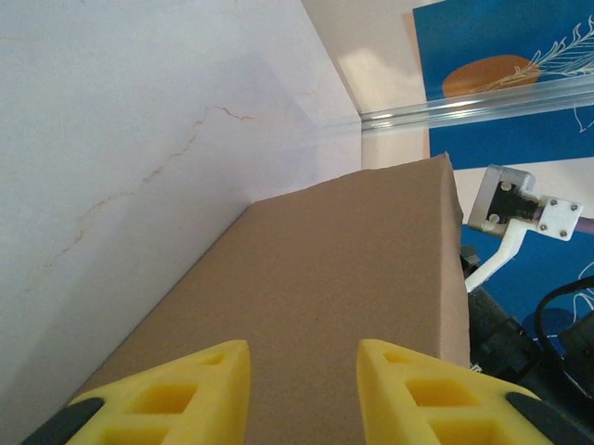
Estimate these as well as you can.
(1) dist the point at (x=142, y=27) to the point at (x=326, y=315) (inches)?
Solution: 7.7 in.
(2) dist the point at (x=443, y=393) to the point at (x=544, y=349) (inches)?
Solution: 7.4 in.
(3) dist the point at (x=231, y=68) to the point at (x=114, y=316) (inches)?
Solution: 8.4 in.
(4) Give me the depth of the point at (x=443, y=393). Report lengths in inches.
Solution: 2.8 in.
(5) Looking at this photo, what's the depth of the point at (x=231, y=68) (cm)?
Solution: 30.1 cm.
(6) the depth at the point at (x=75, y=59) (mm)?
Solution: 173 mm.
